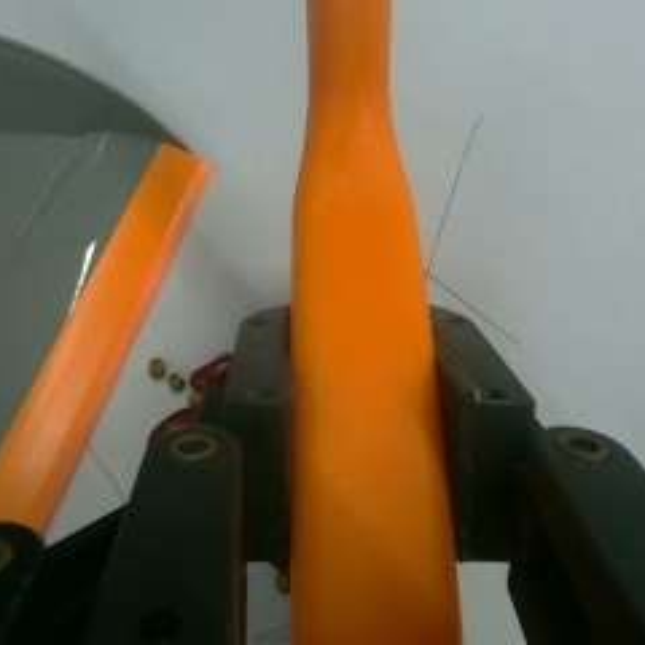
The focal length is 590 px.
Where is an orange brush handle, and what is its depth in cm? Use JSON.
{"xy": [374, 546], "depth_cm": 7.5}
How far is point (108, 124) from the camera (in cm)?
19.0
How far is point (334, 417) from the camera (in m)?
0.08
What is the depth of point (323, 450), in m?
0.08
